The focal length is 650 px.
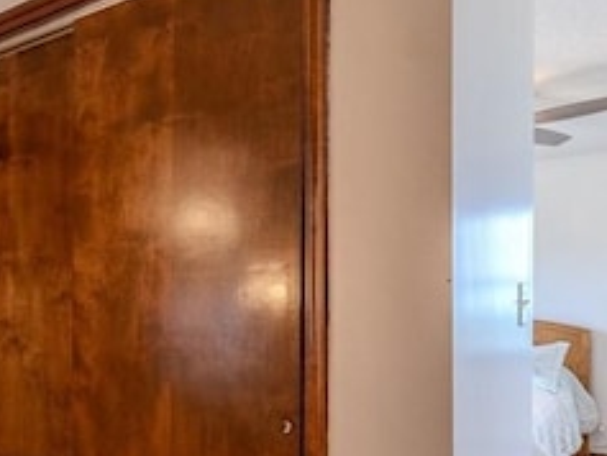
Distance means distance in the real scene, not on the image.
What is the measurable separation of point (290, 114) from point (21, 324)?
3.73ft

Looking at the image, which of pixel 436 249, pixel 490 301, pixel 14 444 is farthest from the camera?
pixel 14 444

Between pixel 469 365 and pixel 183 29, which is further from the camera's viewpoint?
pixel 183 29

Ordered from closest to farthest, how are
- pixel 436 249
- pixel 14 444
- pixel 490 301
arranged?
pixel 436 249 → pixel 490 301 → pixel 14 444

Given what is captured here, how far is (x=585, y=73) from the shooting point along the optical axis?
3.65 metres

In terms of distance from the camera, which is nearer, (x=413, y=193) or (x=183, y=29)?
(x=413, y=193)

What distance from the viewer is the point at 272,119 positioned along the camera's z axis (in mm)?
1516

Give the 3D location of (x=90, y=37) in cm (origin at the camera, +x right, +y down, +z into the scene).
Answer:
(-60, -52, 183)

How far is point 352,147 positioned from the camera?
1.40 meters

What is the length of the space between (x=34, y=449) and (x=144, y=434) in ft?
1.81

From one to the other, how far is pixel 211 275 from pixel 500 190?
2.39 feet

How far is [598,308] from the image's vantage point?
5.29 metres

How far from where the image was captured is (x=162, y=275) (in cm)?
162

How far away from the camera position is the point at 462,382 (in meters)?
1.30

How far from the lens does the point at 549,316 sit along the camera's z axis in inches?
216

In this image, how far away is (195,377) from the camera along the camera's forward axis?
1.56 meters

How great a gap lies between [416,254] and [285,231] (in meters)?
0.31

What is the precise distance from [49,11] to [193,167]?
76 centimetres

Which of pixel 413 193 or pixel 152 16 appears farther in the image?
pixel 152 16

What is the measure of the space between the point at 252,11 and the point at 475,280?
78cm

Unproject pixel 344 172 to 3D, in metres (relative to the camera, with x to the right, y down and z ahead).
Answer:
(0.07, -0.10, 1.40)

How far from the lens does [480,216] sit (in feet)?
4.85

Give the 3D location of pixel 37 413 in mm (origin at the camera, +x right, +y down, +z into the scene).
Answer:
(-845, 586, 1916)
